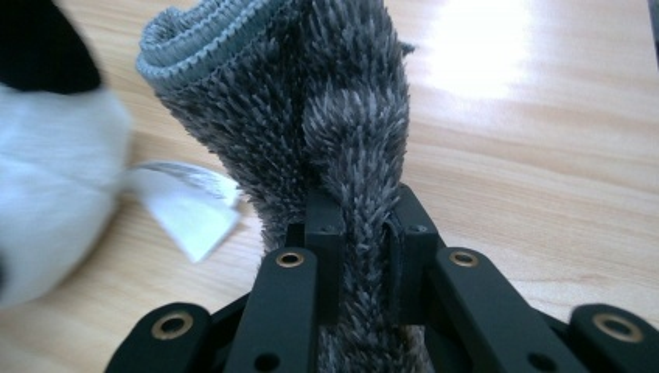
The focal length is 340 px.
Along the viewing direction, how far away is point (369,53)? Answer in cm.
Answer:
~8.1 cm
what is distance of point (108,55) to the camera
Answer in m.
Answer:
~0.275 m
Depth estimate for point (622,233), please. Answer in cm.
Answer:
~16.4 cm
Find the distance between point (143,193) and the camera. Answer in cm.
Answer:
~20.4 cm
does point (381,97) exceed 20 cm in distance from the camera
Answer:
no
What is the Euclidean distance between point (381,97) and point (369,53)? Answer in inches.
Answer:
~0.4 in
